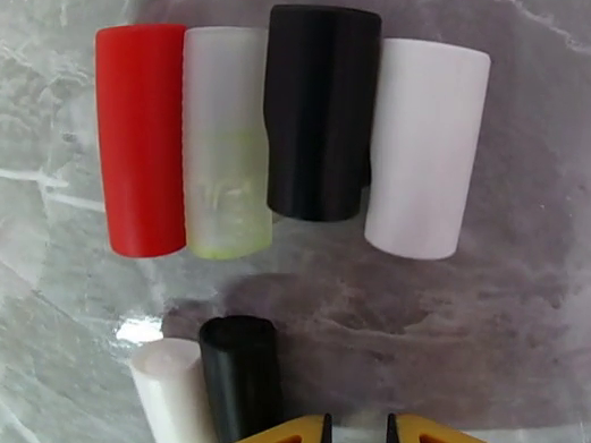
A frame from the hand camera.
Operator: Which appears later when sweeping across the photo from right to left, the red cap at (138, 58) or the black cap at (323, 49)?
Robot: the red cap
Operator: If this image had been mistakenly mirrored left-to-right, on which side of the red cap at (138, 58) would the black cap at (323, 49) appear, right or left?
Robot: left
